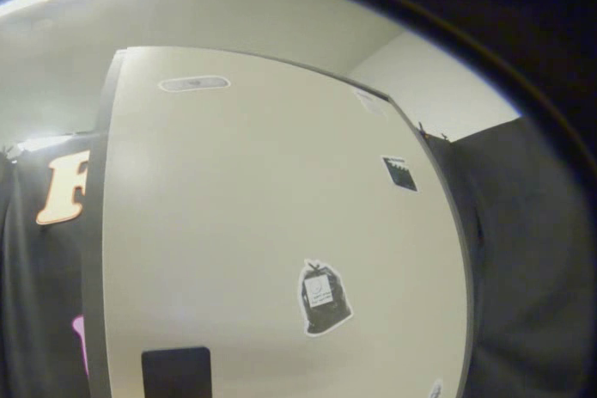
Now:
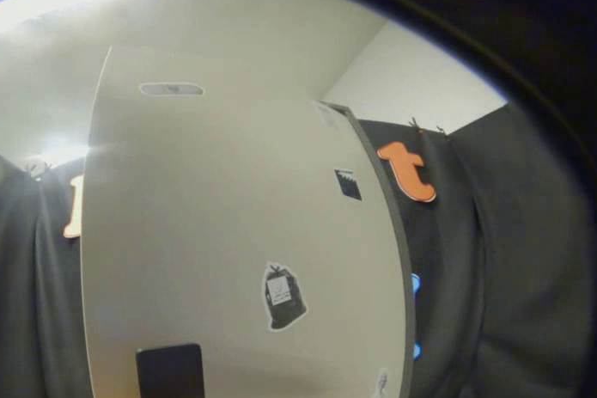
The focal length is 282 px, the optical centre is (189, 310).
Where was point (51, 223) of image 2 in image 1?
[23, 207]
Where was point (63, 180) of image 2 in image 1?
[42, 162]
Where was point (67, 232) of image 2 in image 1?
[40, 219]
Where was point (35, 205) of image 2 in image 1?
[8, 187]
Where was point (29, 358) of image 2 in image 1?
out of view
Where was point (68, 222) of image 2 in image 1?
[42, 207]
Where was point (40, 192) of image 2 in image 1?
[15, 174]
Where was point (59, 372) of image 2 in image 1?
[26, 378]
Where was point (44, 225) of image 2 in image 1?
[15, 210]
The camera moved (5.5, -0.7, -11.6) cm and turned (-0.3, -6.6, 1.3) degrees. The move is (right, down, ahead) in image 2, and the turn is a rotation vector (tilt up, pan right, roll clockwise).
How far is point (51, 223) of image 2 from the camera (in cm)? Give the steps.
Same point in image 1: (23, 207)
Lens distortion: too large to triangulate
Depth ≈ 100.7 cm
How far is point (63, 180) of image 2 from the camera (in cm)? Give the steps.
Same point in image 1: (42, 162)
Lens distortion: too large to triangulate
Depth ≈ 102.6 cm
